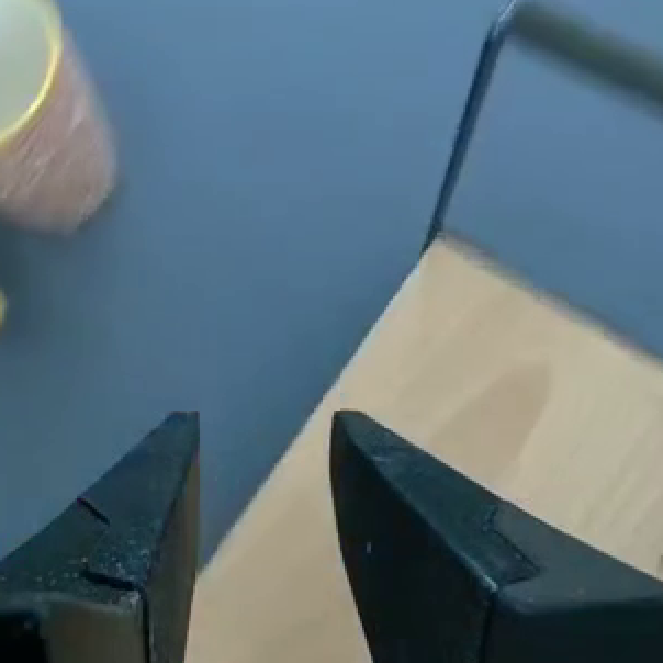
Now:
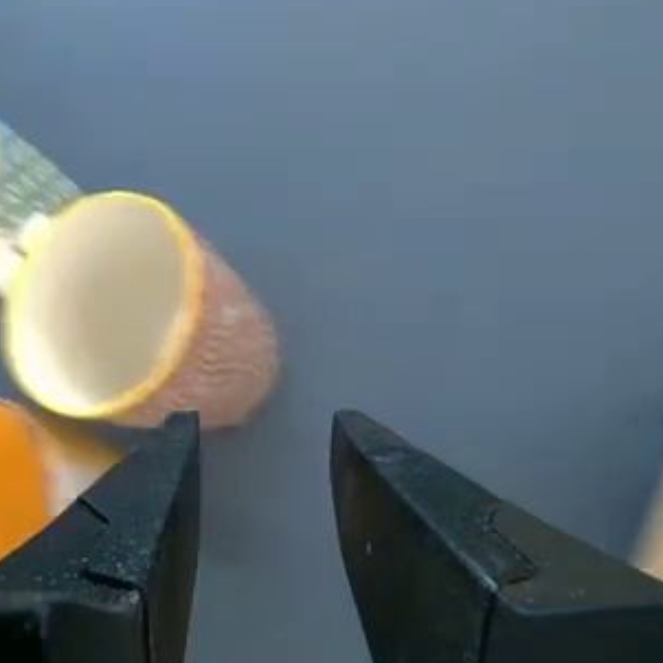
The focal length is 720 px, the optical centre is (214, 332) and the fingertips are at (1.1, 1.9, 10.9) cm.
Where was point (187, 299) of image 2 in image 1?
[44, 89]
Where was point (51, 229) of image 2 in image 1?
out of view
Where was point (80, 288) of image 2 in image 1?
out of view
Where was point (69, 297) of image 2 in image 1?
out of view
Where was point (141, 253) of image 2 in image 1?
[11, 42]
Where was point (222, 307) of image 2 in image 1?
[72, 103]
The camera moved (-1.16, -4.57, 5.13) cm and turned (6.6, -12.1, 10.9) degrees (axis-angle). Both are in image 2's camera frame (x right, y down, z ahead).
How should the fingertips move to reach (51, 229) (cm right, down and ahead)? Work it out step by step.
Match in image 1: out of view, so can't triangulate
Estimated depth ≈ 28.4 cm
Right of the camera = (x - centre x) * depth / focal length = (51 - 214) * 28.4 / 720 = -6.4 cm
Down from the camera = (y - centre y) * depth / focal length = (229 - 332) * 28.4 / 720 = -4.1 cm
Offset = (right, down, depth) - fingertips = (-6.4, -4.1, 28.4) - (1.1, 1.9, 10.9) = (-7.5, -6.0, 17.5) cm
Between the fingers? no
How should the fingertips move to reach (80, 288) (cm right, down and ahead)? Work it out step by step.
Match in image 1: out of view, so can't triangulate
Estimated depth ≈ 28.0 cm
Right of the camera = (x - centre x) * depth / focal length = (80 - 214) * 28.0 / 720 = -5.2 cm
Down from the camera = (y - centre y) * depth / focal length = (288 - 332) * 28.0 / 720 = -1.7 cm
Offset = (right, down, depth) - fingertips = (-5.2, -1.7, 28.0) - (1.1, 1.9, 10.9) = (-6.3, -3.6, 17.1) cm
Between the fingers? no
